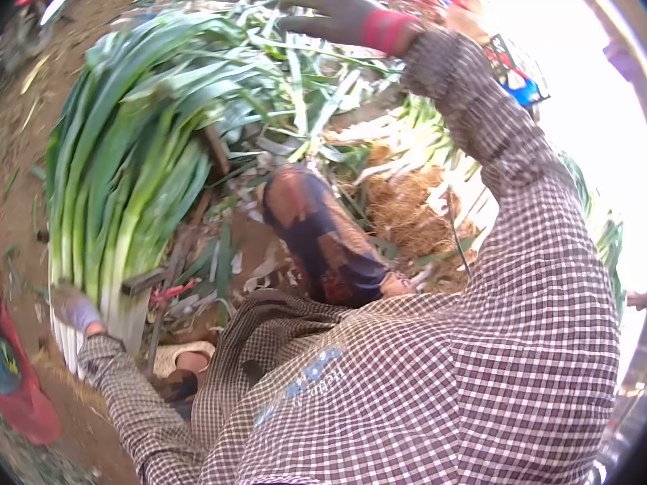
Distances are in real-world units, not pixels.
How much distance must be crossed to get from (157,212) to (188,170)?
0.102 metres

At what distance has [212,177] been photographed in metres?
0.698

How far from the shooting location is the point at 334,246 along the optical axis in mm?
379

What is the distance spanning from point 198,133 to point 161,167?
10.5cm

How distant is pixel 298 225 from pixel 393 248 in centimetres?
59.7

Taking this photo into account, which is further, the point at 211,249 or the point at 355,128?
the point at 355,128

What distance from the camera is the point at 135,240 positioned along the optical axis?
339 millimetres

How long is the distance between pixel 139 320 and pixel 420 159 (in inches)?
37.58

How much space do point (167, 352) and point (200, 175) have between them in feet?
1.899

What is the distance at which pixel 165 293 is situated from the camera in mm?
524

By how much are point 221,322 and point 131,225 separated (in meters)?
0.532

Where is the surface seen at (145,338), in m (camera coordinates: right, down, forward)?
(-0.624, 0.340, 0.665)

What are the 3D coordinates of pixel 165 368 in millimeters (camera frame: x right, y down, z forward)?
(-506, 411, 608)

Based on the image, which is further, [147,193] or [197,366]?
[197,366]

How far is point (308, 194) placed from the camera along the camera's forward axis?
1.174 ft

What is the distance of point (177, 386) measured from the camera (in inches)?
17.18

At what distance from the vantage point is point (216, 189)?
2.370ft

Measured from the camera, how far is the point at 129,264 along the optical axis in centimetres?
35.0

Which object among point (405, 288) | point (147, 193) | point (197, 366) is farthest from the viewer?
point (197, 366)

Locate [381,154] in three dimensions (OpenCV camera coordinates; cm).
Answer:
(19.1, -28.7, 76.7)

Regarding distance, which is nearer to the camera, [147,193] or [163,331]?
[147,193]

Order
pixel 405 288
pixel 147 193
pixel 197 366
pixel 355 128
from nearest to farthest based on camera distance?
1. pixel 147 193
2. pixel 405 288
3. pixel 197 366
4. pixel 355 128

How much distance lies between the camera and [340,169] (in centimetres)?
78.0
